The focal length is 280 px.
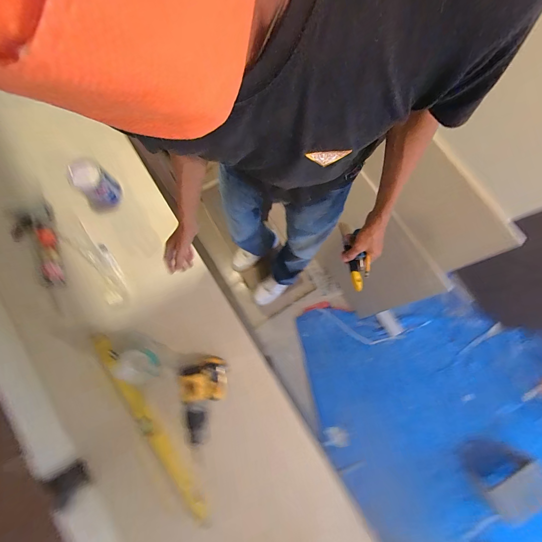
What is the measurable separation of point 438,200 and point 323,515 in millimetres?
1103

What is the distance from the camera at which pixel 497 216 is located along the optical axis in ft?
2.856

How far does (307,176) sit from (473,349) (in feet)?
6.143

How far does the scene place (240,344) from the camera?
877 millimetres

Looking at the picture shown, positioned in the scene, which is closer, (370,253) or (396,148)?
(396,148)

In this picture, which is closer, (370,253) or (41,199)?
(370,253)

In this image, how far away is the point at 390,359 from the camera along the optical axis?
1.728 metres

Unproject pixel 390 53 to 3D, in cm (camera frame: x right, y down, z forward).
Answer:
(7.2, -13.2, 16.9)

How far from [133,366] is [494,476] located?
78.40 inches

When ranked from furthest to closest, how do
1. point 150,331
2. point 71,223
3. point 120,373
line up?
point 71,223 > point 150,331 > point 120,373

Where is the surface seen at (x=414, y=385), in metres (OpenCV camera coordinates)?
(0.858, 0.685, 1.661)

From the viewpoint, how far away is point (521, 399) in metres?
1.772

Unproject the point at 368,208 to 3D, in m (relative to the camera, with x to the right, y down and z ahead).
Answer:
(0.434, -0.276, 1.234)

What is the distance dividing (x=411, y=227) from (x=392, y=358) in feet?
3.060

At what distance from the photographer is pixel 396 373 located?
5.568 ft

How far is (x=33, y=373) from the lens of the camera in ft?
2.803

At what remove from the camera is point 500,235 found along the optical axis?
0.877 metres

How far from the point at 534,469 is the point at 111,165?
8.242ft

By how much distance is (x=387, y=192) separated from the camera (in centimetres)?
52.1

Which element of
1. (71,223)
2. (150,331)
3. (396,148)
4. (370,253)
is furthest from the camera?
(71,223)

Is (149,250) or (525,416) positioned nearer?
(149,250)

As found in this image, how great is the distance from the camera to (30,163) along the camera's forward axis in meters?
0.988

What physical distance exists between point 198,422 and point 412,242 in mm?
1037
